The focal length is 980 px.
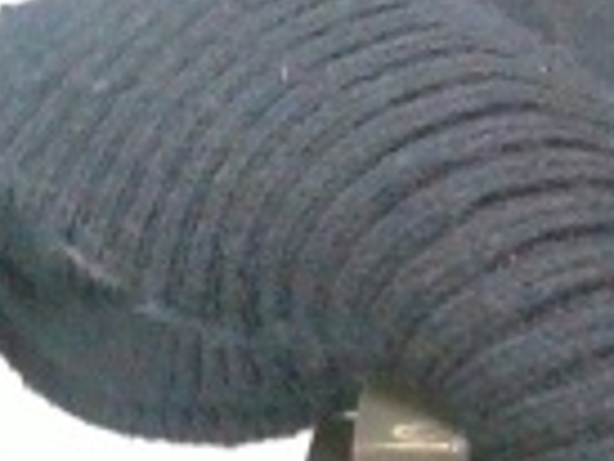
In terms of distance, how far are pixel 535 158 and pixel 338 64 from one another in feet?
0.066

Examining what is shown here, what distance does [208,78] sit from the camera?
0.094m

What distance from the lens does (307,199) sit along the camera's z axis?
0.288ft

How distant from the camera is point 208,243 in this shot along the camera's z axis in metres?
0.091

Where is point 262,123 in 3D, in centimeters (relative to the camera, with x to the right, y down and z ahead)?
(-0.4, -1.0, 9.1)

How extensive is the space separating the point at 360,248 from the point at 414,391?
13 millimetres

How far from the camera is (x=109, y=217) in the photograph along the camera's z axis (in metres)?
0.094

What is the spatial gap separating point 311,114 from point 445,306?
22 mm

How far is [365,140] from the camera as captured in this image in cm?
8.8

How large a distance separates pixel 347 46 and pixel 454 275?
0.082 ft

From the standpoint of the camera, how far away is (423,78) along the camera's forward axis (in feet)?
0.294

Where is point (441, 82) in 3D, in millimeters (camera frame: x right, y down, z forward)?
(12, -13, 89)

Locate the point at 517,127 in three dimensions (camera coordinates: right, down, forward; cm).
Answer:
(1.9, -0.9, 8.7)

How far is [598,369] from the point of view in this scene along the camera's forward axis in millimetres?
78

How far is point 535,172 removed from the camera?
85mm

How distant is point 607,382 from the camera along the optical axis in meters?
0.078

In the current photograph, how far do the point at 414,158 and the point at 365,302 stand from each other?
13mm
